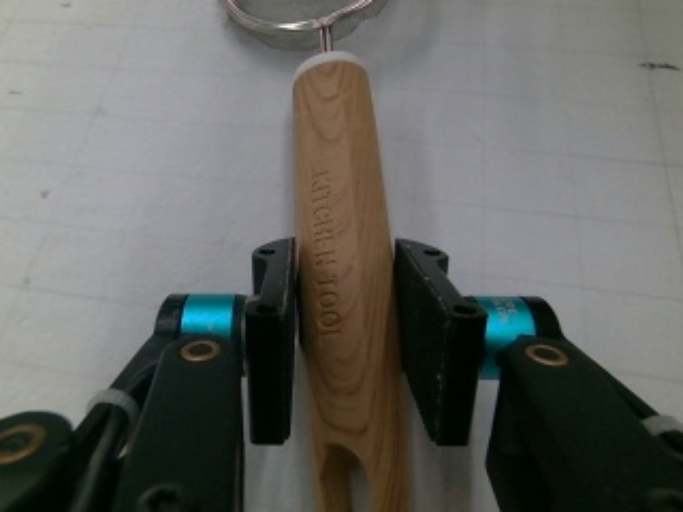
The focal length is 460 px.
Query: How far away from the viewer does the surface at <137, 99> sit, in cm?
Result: 14.5 centimeters
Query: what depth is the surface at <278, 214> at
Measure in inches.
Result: 5.1 inches
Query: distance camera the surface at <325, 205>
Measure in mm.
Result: 97 millimeters
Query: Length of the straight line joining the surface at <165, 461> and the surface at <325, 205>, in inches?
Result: 2.4 inches
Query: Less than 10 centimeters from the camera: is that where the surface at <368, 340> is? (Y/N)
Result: Y
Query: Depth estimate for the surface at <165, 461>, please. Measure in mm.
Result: 46 millimeters
